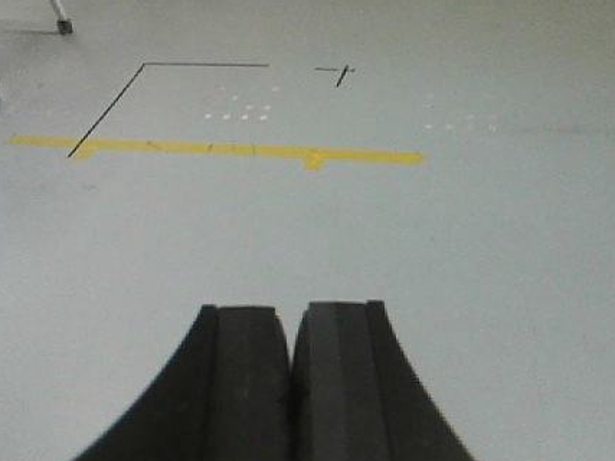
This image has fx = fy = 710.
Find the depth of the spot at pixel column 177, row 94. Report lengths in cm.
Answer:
approximately 208.2 centimetres
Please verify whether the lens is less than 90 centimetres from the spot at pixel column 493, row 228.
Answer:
no
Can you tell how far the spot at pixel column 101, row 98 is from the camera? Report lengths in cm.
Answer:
approximately 210.2 centimetres
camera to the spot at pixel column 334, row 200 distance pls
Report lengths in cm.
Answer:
approximately 162.7 centimetres
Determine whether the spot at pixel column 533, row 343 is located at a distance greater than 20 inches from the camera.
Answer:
yes
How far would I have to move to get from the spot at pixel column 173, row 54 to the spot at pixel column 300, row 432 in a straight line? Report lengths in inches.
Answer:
approximately 91.5 inches
